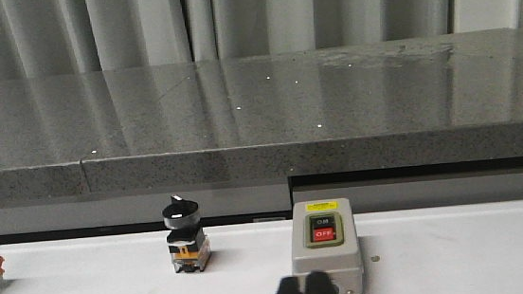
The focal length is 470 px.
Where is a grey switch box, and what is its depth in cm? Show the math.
Position in the image: (325, 238)
Opposite edges: (292, 252), (359, 247)
Span in pixels = √((359 − 292)² + (252 − 247)²) = 67 px
Actual span ≈ 5.6 cm
Distance from the camera = focal length × actual span / span in pixels = 470 × 5.6 / 67 = 39.3 cm
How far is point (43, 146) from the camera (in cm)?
58.2
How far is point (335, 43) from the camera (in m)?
1.136
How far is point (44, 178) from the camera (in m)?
0.519
